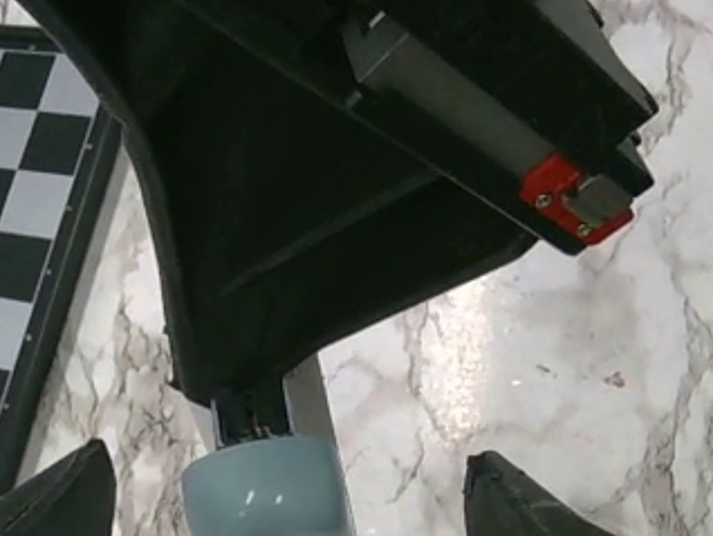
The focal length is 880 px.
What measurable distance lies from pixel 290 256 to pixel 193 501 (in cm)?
4.5

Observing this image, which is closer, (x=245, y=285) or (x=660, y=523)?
(x=245, y=285)

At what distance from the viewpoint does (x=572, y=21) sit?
109 mm

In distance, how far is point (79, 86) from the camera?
0.483m

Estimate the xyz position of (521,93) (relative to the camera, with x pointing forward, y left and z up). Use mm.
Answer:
(103, -19, 19)

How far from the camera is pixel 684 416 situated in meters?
0.374

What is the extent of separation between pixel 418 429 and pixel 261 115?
11.28 inches

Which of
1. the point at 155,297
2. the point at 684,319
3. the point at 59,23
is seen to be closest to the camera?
the point at 59,23

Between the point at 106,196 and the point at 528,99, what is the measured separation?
40.5 cm

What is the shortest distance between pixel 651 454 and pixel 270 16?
12.64 inches

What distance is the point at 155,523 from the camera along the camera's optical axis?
40.5 cm

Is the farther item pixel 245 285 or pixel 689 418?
pixel 689 418

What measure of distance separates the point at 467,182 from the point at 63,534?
0.072m

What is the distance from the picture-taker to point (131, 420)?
16.82 inches

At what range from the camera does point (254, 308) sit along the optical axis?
0.513ft

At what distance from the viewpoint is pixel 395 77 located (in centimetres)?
10.1

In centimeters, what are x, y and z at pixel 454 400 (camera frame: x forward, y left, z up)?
(39.8, -4.4, -6.1)

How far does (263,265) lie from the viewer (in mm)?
146

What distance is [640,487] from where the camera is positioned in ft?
1.205

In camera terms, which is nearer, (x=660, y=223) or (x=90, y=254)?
(x=660, y=223)

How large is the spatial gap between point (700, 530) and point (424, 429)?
4.83 inches

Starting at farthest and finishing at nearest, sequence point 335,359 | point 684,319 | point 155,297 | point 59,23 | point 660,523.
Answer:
point 155,297 > point 335,359 > point 684,319 > point 660,523 > point 59,23

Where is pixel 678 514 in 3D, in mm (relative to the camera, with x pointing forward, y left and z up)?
(360, -134, -103)
